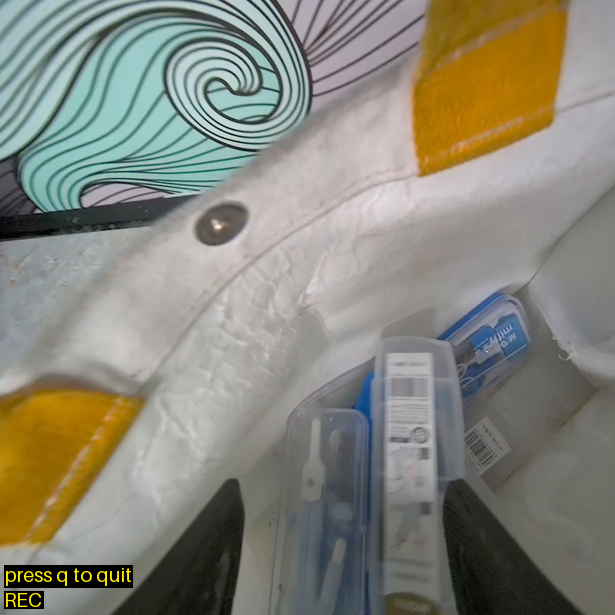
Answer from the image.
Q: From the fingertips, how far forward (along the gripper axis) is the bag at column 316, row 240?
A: 0.032 m.
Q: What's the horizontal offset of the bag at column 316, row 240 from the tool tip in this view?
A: 0.006 m to the left.
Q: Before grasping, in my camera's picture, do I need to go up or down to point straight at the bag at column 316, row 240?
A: Up.
